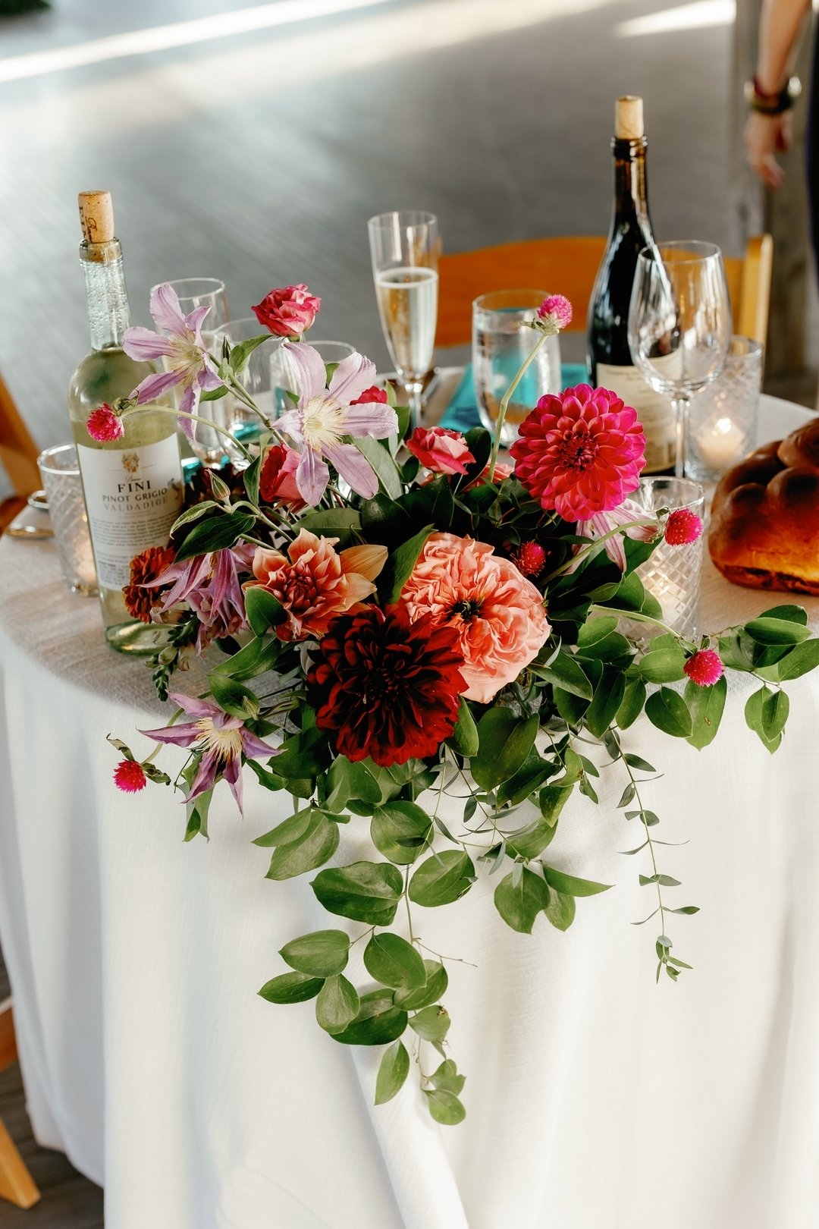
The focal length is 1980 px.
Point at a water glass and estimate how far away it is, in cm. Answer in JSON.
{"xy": [210, 325], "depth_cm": 161.1}
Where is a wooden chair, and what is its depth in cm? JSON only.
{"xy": [577, 281], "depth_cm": 213.4}
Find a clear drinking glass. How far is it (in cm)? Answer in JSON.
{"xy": [680, 323], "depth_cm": 150.7}
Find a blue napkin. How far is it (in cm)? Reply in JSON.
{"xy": [467, 396], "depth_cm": 177.2}
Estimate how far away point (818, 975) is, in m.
1.395
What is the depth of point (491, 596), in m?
1.160
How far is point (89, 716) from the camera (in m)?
1.360
